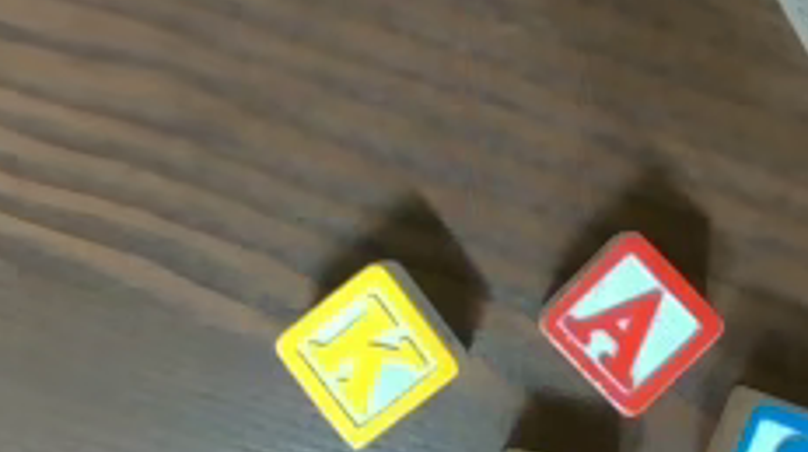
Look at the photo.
> How far should the jaws open to grab the yellow cube seen at (369,352)?
3.3cm
> Compute the depth of the yellow cube seen at (369,352) in camera coordinates.
24.7cm
